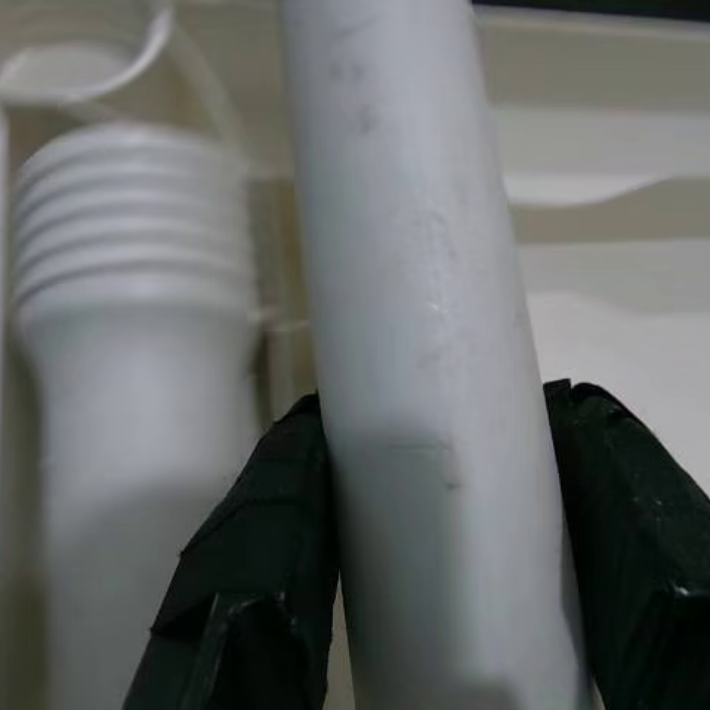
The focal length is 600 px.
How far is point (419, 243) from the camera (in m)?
0.076
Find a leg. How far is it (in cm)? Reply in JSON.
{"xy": [417, 370], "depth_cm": 7.2}
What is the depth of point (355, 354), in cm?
7.6
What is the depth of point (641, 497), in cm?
6.6
